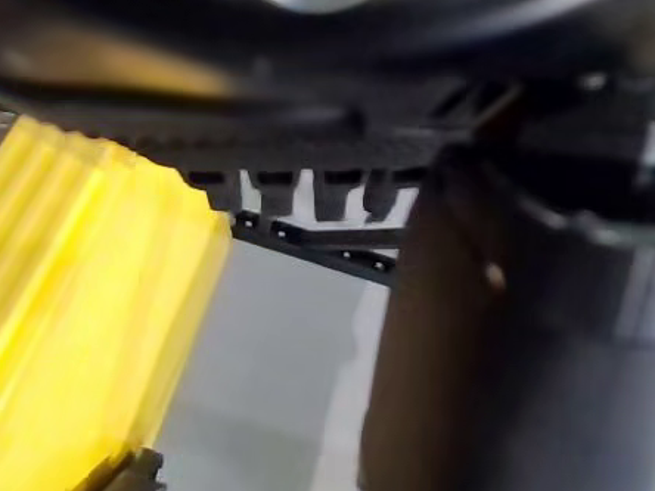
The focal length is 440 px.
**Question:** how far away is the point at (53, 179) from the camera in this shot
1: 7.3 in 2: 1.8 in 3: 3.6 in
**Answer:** 1

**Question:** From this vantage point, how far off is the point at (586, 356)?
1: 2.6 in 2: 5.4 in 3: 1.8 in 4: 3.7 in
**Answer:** 3

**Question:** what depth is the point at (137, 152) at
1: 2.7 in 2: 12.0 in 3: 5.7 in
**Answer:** 1

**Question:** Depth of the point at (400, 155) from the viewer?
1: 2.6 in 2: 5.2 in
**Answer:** 1

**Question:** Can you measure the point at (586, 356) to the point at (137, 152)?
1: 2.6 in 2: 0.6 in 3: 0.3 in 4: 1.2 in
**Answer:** 1

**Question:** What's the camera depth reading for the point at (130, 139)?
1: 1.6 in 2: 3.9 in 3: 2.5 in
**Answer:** 3

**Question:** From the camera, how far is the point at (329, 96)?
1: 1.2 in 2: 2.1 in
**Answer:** 2

